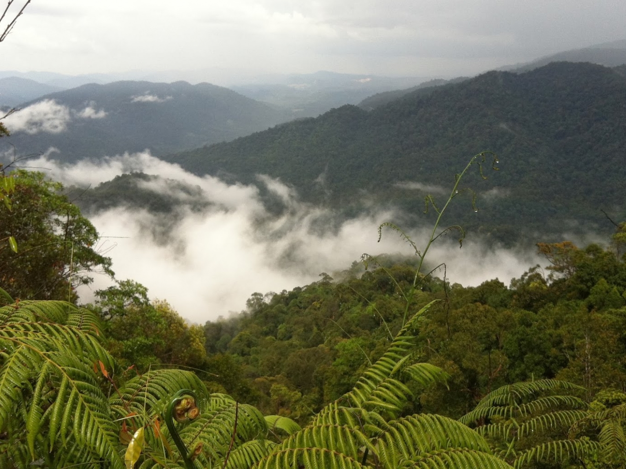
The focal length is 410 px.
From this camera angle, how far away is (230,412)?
5.50ft

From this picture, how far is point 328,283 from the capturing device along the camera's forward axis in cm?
4879

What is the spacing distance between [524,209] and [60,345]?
87.8m

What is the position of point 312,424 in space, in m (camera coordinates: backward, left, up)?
(-1.32, 0.00, -0.62)

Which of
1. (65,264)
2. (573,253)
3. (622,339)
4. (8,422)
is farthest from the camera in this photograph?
(573,253)

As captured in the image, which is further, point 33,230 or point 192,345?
point 192,345

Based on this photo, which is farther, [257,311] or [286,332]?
[257,311]

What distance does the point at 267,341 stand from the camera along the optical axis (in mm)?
35296

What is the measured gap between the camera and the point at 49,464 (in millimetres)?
1187

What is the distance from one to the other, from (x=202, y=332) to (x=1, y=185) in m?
14.9

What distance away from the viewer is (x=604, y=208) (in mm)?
73016

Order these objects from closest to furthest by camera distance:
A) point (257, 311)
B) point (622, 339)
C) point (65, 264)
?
1. point (65, 264)
2. point (622, 339)
3. point (257, 311)

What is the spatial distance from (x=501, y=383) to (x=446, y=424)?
32.6ft

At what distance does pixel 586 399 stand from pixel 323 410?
4839 millimetres

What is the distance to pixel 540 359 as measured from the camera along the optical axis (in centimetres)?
1038

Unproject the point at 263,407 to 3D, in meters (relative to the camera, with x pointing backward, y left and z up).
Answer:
(-15.20, 1.84, -6.45)

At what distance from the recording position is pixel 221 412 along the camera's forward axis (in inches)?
66.0

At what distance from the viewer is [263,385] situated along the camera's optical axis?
1929 centimetres

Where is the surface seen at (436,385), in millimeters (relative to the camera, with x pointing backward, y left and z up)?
(-8968, -2741, -3348)

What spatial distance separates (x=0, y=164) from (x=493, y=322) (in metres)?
11.9

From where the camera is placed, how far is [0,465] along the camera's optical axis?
1.12 m

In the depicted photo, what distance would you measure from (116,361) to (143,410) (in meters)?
0.18

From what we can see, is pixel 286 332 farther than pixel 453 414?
Yes
